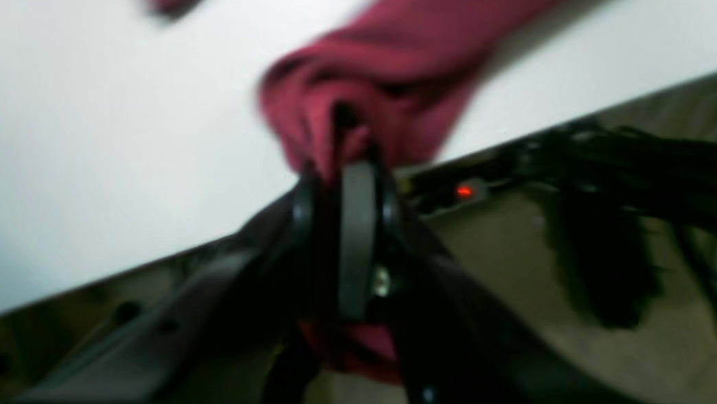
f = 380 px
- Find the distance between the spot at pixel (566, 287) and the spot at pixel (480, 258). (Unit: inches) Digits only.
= 7.3
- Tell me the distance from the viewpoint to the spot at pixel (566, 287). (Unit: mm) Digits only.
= 834
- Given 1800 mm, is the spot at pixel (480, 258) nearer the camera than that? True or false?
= True.
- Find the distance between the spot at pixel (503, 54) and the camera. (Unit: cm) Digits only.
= 12.7
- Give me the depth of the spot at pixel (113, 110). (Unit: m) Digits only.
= 0.161
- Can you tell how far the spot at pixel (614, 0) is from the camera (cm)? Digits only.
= 11.8
